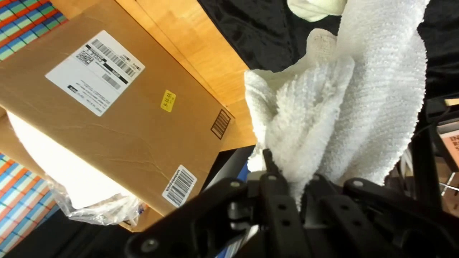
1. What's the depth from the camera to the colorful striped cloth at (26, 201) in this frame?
about 29.6 in
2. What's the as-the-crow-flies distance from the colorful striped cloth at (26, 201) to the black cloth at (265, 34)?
about 31.4 in
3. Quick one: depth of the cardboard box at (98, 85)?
about 18.6 in
